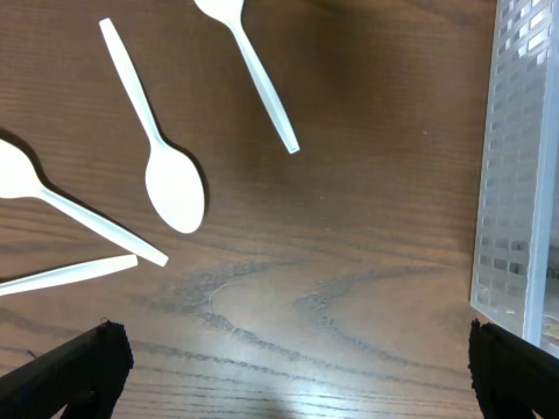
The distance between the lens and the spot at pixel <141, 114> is 28.1 cm.
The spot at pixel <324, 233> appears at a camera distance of 27.8 cm.
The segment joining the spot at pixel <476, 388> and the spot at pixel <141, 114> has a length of 26.7 cm.
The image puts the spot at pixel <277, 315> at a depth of 27.9 cm.
